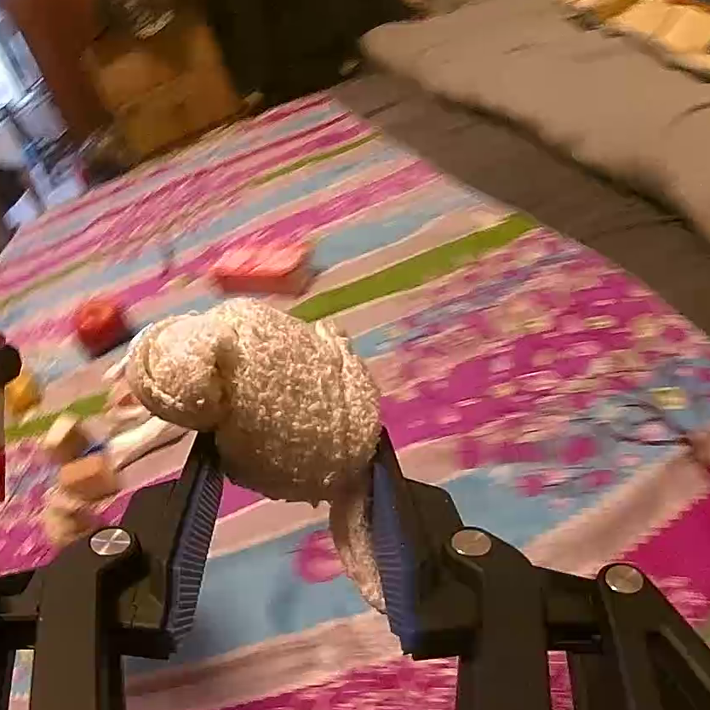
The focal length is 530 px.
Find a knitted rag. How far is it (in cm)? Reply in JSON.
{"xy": [284, 396], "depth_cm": 11.2}
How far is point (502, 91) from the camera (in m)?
0.748
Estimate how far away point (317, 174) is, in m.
0.894
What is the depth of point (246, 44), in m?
1.678
